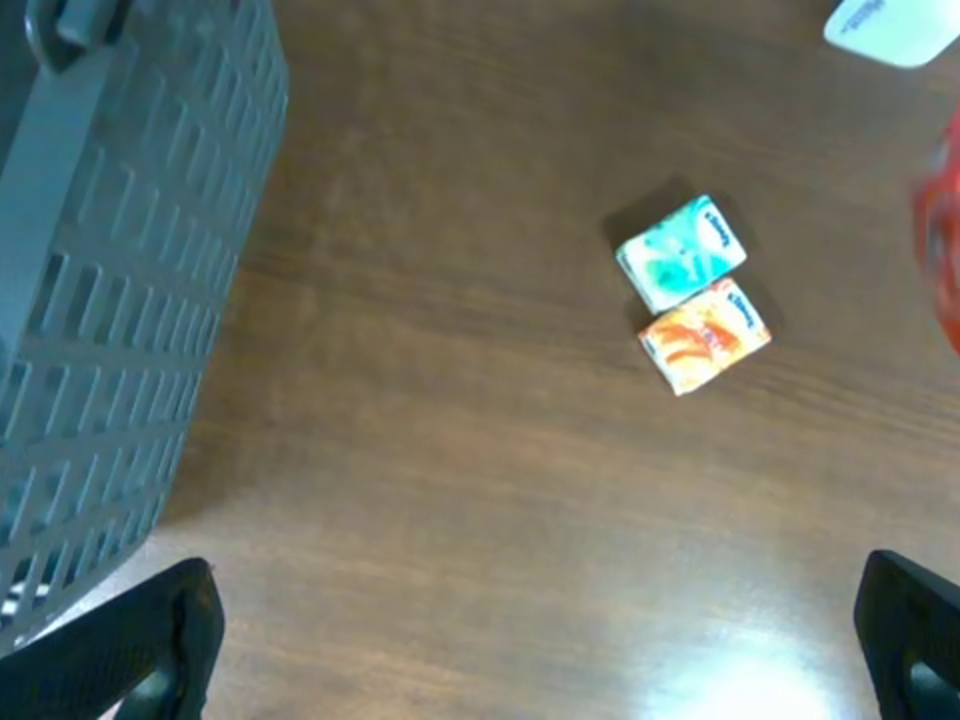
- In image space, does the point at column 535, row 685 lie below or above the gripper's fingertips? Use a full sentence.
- The point at column 535, row 685 appears below the gripper's fingertips in the picture.
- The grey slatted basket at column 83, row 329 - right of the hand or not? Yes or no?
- No.
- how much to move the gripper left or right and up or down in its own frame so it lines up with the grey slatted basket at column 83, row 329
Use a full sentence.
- To center the grey slatted basket at column 83, row 329 on the tool axis, the gripper moves 17.0 centimeters to the left and 2.1 centimeters down.
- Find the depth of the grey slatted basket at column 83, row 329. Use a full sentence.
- The z-distance from the camera to the grey slatted basket at column 83, row 329 is 23.8 centimeters.
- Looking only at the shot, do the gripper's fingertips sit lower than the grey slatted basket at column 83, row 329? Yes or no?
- Yes.
